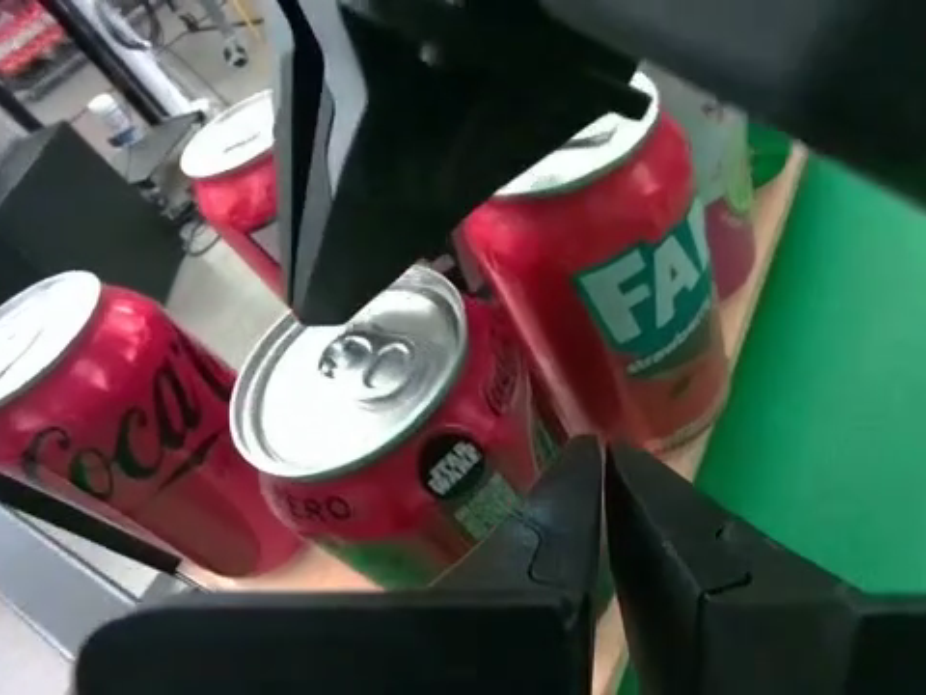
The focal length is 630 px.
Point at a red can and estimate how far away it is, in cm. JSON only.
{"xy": [81, 392], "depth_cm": 17.4}
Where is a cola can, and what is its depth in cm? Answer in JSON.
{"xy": [390, 435], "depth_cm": 11.2}
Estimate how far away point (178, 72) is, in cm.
312.4
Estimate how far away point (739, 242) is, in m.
0.238
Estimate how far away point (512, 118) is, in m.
0.108
